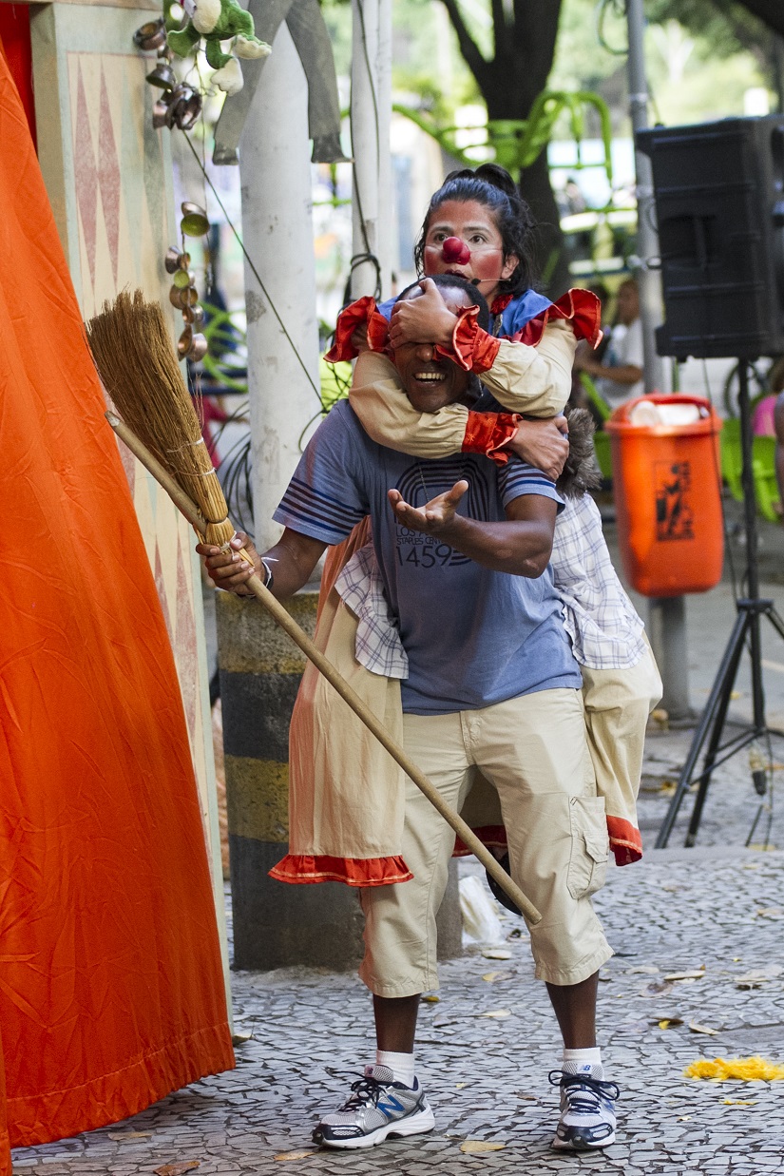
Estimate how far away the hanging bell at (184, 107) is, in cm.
771.9
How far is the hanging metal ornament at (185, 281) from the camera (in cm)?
806.2
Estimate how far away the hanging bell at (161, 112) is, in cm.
775.8
